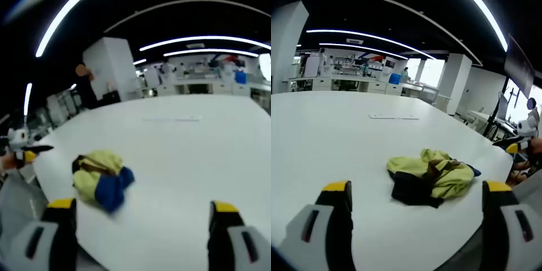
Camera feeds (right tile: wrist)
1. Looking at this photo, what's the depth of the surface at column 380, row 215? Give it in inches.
About 7.1 inches.
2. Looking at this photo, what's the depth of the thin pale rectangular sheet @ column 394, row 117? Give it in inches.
About 24.7 inches.
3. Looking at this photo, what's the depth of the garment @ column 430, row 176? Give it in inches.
About 9.8 inches.
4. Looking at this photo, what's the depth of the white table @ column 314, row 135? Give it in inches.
About 12.3 inches.
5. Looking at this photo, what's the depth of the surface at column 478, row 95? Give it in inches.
About 172.5 inches.
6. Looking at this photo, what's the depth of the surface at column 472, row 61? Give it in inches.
About 155.9 inches.
